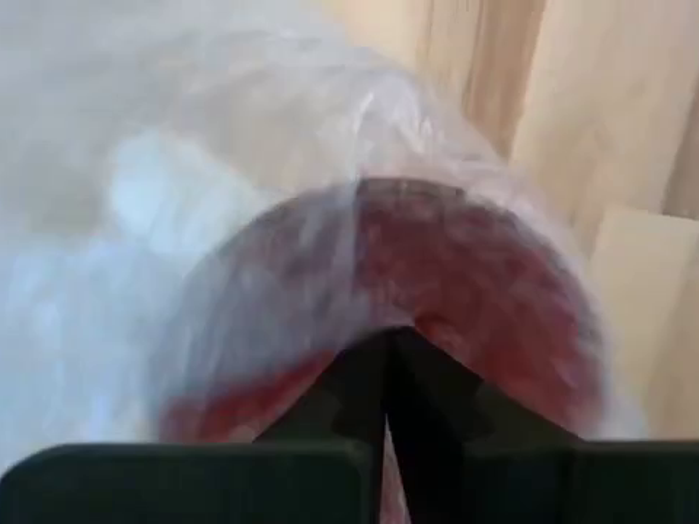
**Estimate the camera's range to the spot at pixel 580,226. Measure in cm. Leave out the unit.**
19.1

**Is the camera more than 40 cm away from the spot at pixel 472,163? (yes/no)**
no

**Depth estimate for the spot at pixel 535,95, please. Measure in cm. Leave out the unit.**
17.9

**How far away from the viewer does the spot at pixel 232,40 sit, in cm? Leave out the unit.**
16.9

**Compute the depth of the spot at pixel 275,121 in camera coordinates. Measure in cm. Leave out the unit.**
17.5

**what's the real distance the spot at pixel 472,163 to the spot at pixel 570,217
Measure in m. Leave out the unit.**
0.046

